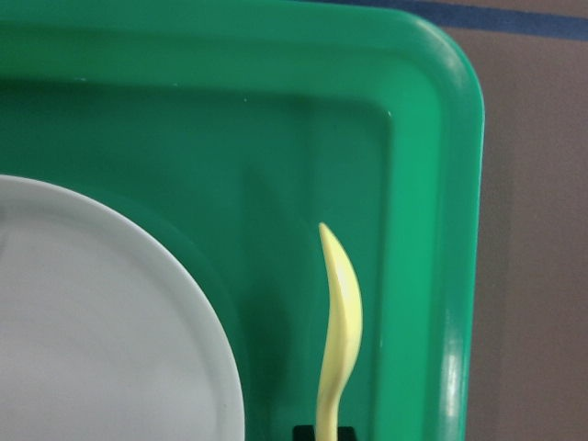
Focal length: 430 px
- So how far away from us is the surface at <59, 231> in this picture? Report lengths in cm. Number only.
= 16.2
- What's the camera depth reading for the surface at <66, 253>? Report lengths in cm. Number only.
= 16.4
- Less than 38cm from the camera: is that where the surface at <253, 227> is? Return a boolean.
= true
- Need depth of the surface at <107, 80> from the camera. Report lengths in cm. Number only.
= 16.8
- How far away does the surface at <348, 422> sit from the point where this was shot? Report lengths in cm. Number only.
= 17.9
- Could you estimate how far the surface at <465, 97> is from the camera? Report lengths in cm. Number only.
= 14.7
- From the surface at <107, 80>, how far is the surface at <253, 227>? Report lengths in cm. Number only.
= 8.1
